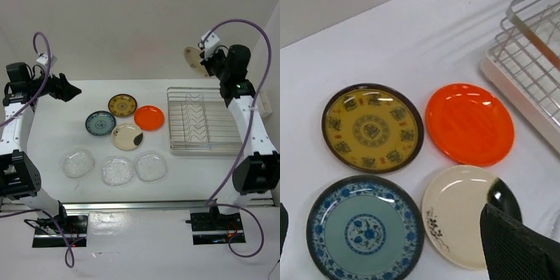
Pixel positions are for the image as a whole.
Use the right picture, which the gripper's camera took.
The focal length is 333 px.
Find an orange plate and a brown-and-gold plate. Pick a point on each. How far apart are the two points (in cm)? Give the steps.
Orange plate: at (470, 124), depth ≈ 53.4 cm
Brown-and-gold plate: at (373, 127), depth ≈ 49.7 cm
Difference in the image plane ≈ 15.4 cm
Depth difference = 53.4 - 49.7 = 3.7 cm
Straight-line distance = √(difference in the image plane² + depth difference²) = √(15.4² + 3.7²) = 15.8 cm
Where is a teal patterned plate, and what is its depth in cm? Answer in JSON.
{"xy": [366, 233], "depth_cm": 43.1}
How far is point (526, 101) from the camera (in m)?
0.529
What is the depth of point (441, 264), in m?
0.439
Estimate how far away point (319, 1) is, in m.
0.498
